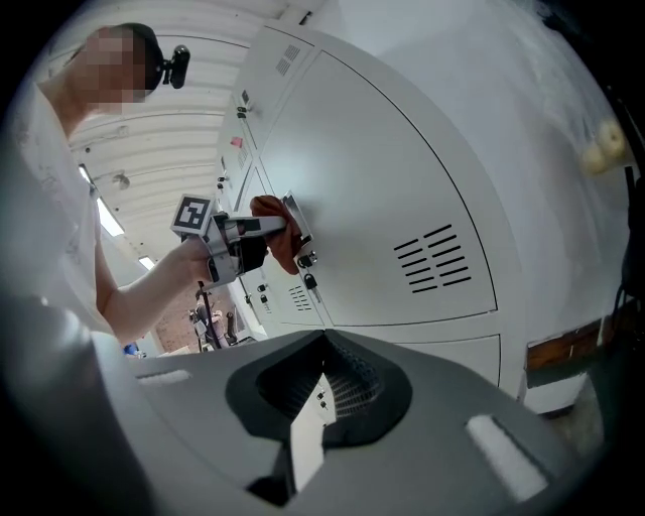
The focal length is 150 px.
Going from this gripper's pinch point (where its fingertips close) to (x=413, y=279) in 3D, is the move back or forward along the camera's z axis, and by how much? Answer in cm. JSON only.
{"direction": "forward", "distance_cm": 4.8}

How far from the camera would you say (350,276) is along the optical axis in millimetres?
219

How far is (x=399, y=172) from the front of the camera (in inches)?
5.27

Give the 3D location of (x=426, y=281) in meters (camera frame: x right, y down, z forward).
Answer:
(0.110, 0.027, 0.144)

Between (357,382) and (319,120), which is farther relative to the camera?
(319,120)

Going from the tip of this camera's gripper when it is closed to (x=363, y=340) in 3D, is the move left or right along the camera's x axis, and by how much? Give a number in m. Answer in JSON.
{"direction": "right", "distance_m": 0.032}

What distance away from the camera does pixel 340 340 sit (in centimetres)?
8.8

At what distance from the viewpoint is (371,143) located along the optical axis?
0.466 feet

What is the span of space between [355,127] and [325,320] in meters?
0.324

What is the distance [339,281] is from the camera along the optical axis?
0.779 ft

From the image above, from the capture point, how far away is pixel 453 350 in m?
0.132

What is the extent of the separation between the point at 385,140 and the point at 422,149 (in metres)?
0.041

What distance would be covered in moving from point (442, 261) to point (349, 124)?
0.188 meters

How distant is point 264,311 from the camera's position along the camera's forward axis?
59.4 cm

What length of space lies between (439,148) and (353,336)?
0.566 ft

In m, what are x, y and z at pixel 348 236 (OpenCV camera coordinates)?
(0.033, -0.027, 0.202)

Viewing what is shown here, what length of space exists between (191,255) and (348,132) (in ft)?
0.934

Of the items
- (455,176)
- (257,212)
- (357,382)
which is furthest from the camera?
(257,212)

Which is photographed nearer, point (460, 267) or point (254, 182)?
point (460, 267)

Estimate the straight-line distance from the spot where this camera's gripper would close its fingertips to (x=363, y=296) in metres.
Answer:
0.123

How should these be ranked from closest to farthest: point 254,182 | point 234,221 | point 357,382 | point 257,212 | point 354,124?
point 357,382, point 354,124, point 234,221, point 257,212, point 254,182

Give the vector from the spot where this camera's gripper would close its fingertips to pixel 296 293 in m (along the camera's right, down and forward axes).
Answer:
(-0.055, 0.034, 0.240)

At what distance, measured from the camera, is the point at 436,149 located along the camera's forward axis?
102mm

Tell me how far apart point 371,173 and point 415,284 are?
13.4cm

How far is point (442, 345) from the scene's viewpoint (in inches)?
5.54

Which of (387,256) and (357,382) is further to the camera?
(387,256)

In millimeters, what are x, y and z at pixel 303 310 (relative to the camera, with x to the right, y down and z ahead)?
(-47, 129, 347)
